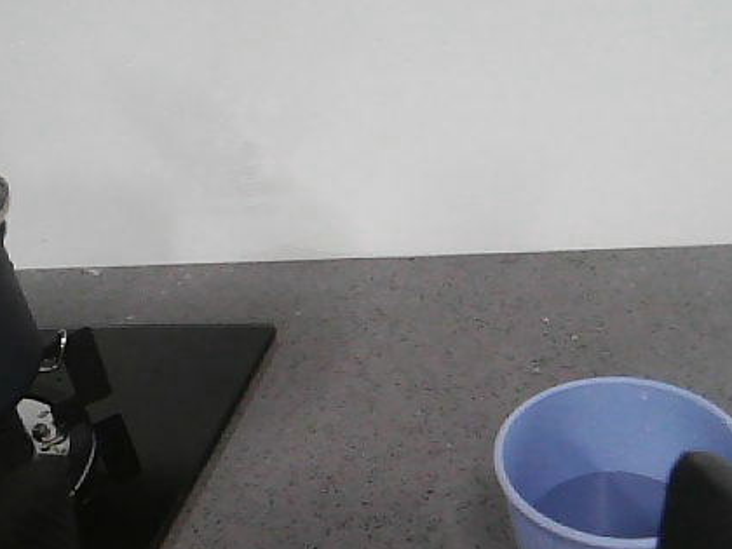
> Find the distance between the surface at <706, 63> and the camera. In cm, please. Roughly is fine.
Depth: 54cm.
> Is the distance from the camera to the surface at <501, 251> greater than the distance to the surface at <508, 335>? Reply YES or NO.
YES
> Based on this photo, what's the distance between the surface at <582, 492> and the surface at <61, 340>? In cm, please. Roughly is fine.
They're about 32cm apart.
